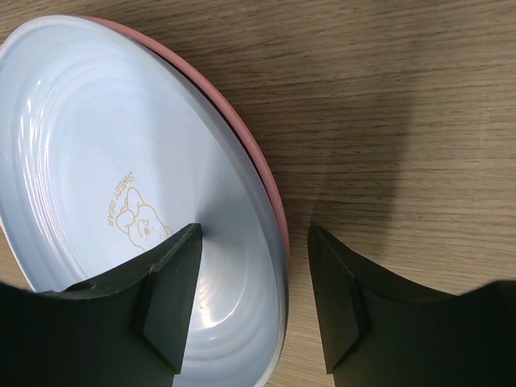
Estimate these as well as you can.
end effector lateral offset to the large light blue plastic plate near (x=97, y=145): Left by 8.5 centimeters.
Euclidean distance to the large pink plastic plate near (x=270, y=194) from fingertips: 3.4 centimeters.
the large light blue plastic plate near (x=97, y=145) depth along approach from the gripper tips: 4.7 centimeters.
